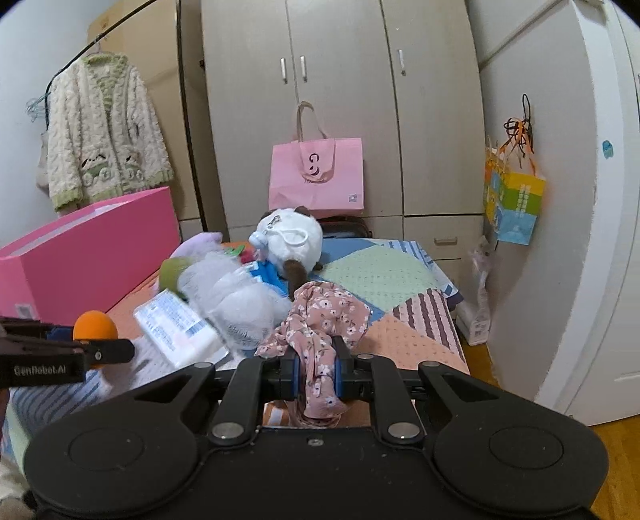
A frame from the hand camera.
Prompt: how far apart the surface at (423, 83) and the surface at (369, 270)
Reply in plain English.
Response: Between the surface at (423, 83) and the surface at (369, 270), the distance is 92.2cm.

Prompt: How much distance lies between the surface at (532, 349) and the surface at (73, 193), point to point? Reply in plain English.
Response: Measured point to point, the surface at (532, 349) and the surface at (73, 193) are 150.4cm apart.

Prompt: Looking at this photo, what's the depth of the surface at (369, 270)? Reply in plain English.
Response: The depth of the surface at (369, 270) is 32.8cm.

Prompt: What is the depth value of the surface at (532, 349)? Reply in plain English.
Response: The estimated depth of the surface at (532, 349) from the camera is 66.2cm.

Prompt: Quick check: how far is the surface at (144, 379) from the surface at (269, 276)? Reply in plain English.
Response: The estimated distance from the surface at (269, 276) to the surface at (144, 379) is 14.8cm.

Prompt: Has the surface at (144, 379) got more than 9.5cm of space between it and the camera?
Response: Yes.

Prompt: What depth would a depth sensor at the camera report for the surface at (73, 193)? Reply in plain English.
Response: From the lens, the surface at (73, 193) is about 72.4cm away.

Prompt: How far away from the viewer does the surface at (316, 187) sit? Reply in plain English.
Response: The photo places the surface at (316, 187) at a depth of 93.3cm.

